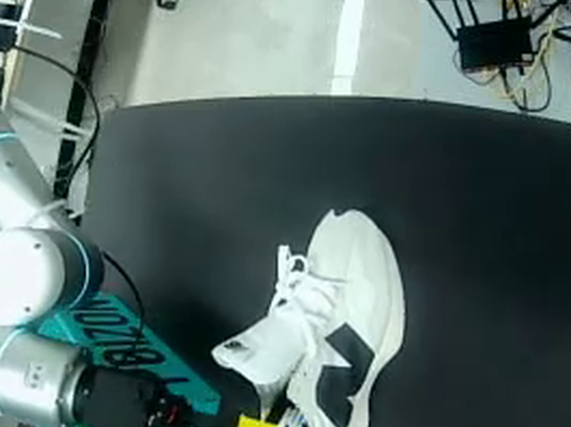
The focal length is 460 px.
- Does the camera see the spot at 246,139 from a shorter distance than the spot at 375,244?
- no
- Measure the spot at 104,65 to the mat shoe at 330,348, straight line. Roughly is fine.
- 3194 millimetres
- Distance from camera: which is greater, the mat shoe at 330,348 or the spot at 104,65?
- the spot at 104,65
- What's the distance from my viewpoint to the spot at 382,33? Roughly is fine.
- 1416 millimetres
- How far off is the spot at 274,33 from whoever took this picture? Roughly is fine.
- 1780 millimetres
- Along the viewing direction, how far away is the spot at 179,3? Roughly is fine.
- 2351 millimetres
